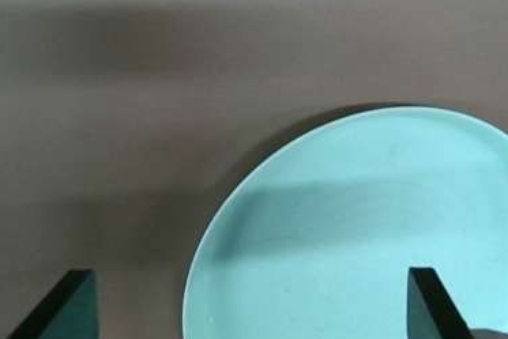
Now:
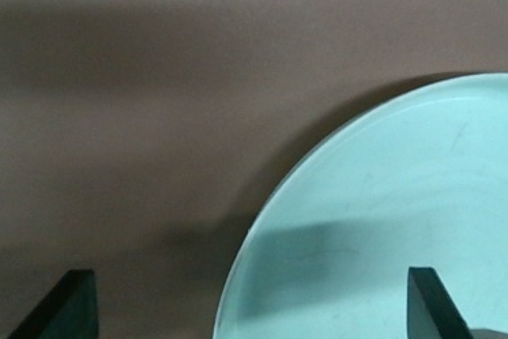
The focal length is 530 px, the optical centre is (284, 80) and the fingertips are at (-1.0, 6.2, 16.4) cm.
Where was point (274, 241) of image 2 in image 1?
[236, 226]
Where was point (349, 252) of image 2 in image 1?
[298, 240]
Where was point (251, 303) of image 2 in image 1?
[218, 272]
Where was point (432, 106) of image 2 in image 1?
[370, 127]
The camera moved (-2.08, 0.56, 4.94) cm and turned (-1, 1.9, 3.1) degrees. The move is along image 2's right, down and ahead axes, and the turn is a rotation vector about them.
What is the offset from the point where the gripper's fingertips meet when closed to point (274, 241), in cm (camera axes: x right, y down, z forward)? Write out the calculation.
Same point in image 1: (236, 226)
Lens distortion: small
With the camera's turn undone = (236, 226) rotated by (1, -1.9, -3.1) degrees = (226, 219)
Disparity in x = 226 - 274 = -48 px
Pixels from centre = 226 - 284 = -58 px
Depth = (focal length × move right - pixels from centre × move ahead) / disparity = (530 × (-2.08) - (-58) × 4.94) / (-48) = (-1102.4 - (-286.52)) / (-48) = -815.88 / (-48) = 17.0 cm
Right of the camera = (x - centre x) × depth / focal length = (274 - 284) × 17.0 / 530 = -0.3 cm
Down from the camera = (y - centre y) × depth / focal length = (241 - 80) × 17.0 / 530 = 5.2 cm
From the fingertips = (right, down, depth) - fingertips = (-0.3, 5.2, 17.0) - (-1.0, 6.2, 16.4) = (0.7, -1.0, 0.6) cm
Between the fingers? maybe
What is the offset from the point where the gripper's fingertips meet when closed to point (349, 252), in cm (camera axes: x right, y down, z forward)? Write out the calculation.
Same point in image 1: (298, 240)
Lens distortion: small
With the camera's turn undone = (298, 240) rotated by (1, -1.9, -3.1) degrees = (289, 229)
Disparity in x = 289 - 349 = -60 px
Pixels from centre = 289 - 284 = 5 px
Depth = (focal length × move right - pixels from centre × move ahead) / disparity = (530 × (-2.08) - 5 × 4.94) / (-60) = (-1102.4 - 24.7) / (-60) = -1127.1 / (-60) = 18.8 cm
Right of the camera = (x - centre x) × depth / focal length = (349 - 284) × 18.8 / 530 = 2.3 cm
Down from the camera = (y - centre y) × depth / focal length = (252 - 80) × 18.8 / 530 = 6.1 cm
From the fingertips = (right, down, depth) - fingertips = (2.3, 6.1, 18.8) - (-1.0, 6.2, 16.4) = (3.3, -0.1, 2.4) cm
Between the fingers? no
